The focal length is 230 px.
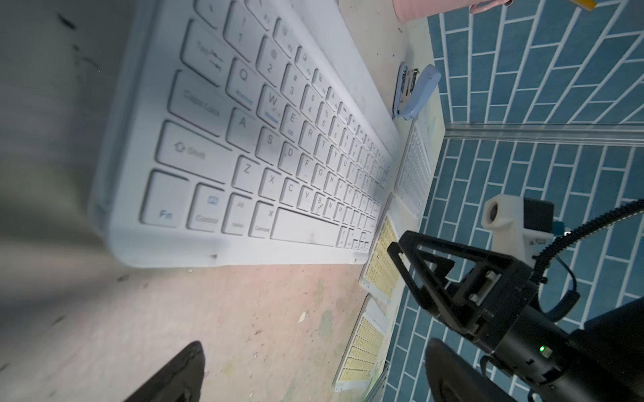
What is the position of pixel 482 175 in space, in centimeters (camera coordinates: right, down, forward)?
(47.8, -10.4, 64.2)

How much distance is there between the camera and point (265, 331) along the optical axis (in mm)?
185

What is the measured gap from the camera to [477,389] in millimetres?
67

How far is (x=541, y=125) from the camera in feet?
1.850

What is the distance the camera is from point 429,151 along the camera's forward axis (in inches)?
19.93

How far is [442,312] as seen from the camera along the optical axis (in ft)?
0.590

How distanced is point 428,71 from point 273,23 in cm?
23.5

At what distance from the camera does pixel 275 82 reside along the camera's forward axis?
111 millimetres

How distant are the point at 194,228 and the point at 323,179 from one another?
9.4 cm

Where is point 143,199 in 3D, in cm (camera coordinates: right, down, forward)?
(-5.9, -0.5, 7.7)

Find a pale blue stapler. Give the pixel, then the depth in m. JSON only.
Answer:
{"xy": [416, 92], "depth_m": 0.275}

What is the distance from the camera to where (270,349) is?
19.5cm

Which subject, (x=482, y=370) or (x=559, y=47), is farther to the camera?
(x=559, y=47)

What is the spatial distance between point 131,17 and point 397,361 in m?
0.883

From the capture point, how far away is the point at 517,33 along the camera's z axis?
1.172 ft

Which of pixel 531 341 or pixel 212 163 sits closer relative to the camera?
pixel 212 163

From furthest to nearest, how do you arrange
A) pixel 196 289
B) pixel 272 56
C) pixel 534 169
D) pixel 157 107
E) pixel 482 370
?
1. pixel 534 169
2. pixel 482 370
3. pixel 196 289
4. pixel 272 56
5. pixel 157 107
